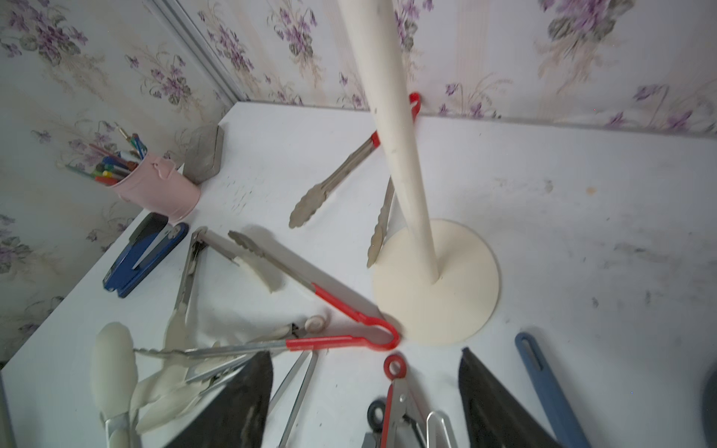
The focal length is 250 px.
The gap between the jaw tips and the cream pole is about 11.5 centimeters.
